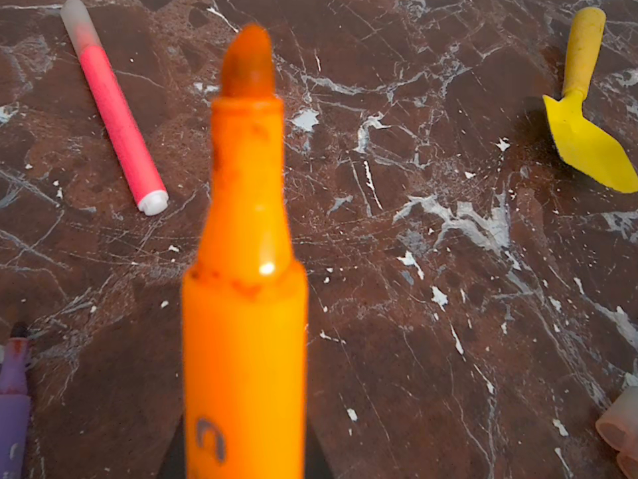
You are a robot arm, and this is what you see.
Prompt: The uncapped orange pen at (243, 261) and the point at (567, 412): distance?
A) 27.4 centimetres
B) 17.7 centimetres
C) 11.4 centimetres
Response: A) 27.4 centimetres

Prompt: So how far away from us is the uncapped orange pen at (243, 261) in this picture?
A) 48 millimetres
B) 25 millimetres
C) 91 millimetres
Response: A) 48 millimetres

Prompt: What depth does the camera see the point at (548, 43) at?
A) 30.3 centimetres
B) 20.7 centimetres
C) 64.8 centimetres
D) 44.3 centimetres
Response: D) 44.3 centimetres

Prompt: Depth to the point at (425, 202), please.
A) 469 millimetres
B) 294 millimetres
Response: B) 294 millimetres

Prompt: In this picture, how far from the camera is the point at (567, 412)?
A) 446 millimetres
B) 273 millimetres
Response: B) 273 millimetres

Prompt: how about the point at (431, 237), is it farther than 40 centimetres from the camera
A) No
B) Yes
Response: A) No

